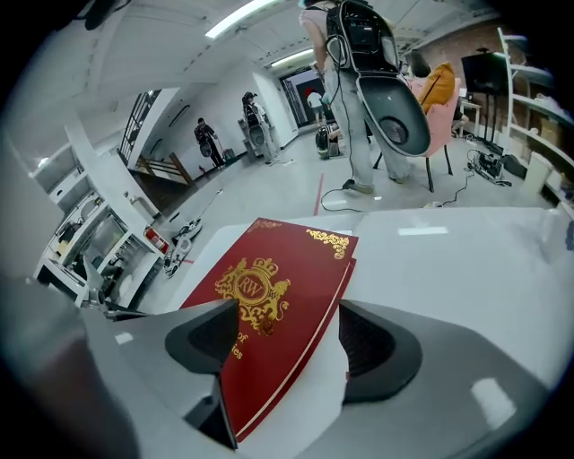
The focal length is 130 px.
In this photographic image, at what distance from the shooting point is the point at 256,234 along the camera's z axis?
20.7cm

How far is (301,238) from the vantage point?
168mm

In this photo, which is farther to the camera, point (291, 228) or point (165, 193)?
point (165, 193)

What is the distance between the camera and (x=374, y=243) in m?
0.179

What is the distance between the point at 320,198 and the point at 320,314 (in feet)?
3.535

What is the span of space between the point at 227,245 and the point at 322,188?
3.579 feet

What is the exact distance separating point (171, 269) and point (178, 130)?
5.031 m

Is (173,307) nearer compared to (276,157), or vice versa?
(173,307)

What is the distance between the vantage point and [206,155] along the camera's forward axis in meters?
3.228

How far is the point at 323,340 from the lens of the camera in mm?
121

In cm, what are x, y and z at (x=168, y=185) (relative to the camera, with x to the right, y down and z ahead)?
(-383.0, -155.4, 342.9)

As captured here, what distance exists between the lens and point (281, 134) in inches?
135.81

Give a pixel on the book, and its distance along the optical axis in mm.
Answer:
(270,296), 127 mm

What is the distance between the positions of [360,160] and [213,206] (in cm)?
210.8

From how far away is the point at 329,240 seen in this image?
0.492 feet

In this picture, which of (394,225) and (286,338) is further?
(394,225)

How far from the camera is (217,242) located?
1.111 feet

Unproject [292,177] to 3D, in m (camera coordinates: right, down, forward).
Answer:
(0.080, -0.713, 1.650)
